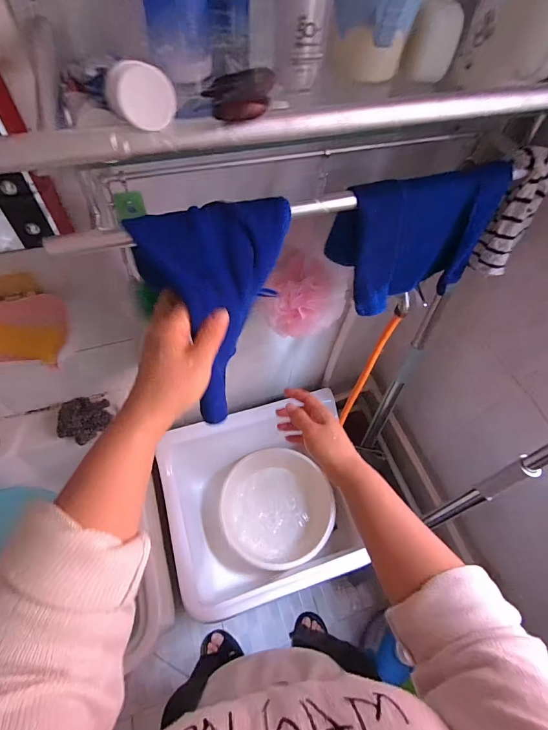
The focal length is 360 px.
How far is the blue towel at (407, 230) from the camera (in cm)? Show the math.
Edges: (324, 248), (492, 219)
True size ≈ 21.7 cm
Apparent size = √((492 - 324)² + (248 - 219)²) = 170 px
Distance from the camera = focal length · true size / apparent size = 360 · 21.7 / 170 = 46.0 cm
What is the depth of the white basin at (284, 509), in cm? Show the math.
Edges: (276, 448), (276, 571)
True size ≈ 36.2 cm
Apparent size = 571 - 448 = 123 px
Distance from the camera = focal length · true size / apparent size = 360 · 36.2 / 123 = 106.0 cm
